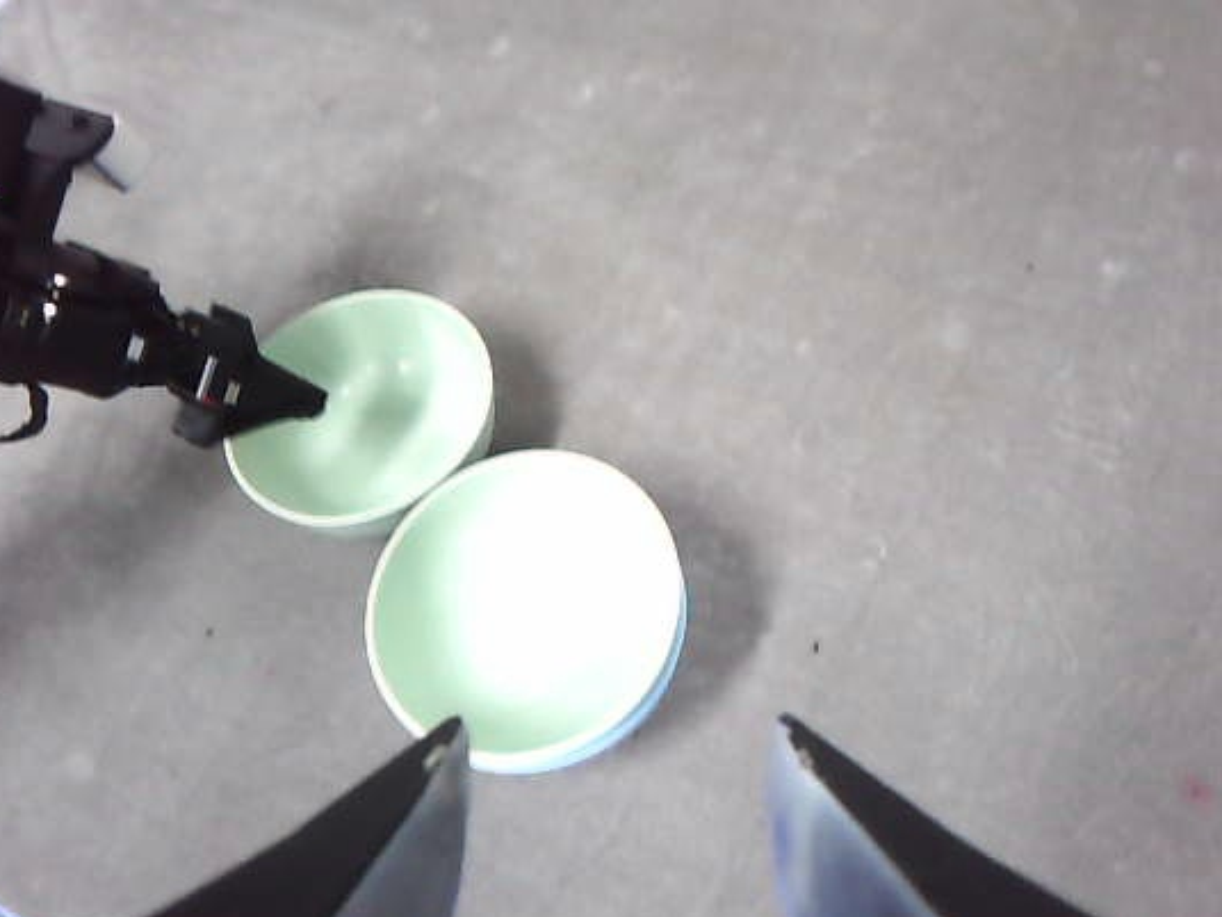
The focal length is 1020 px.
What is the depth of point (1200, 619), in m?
0.440
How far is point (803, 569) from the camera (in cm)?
48.1
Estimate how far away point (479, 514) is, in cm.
46.4
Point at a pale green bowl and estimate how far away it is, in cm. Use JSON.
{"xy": [400, 363], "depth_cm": 54.3}
